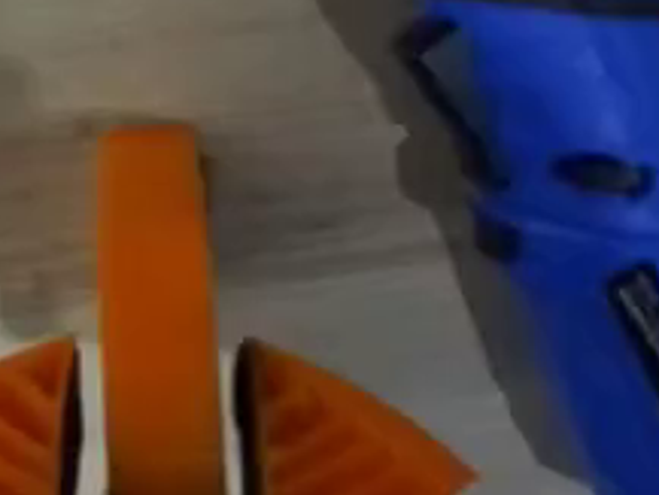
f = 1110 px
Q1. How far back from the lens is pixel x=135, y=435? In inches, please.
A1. 7.7 inches

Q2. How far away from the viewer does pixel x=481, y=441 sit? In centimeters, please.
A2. 28.6 centimeters

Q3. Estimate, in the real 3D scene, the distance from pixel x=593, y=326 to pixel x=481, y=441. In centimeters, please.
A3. 7.2 centimeters

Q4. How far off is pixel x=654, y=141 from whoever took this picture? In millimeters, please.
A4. 207 millimeters

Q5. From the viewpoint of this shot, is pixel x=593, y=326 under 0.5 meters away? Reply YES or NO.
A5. YES

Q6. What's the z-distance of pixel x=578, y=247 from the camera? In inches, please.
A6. 8.5 inches

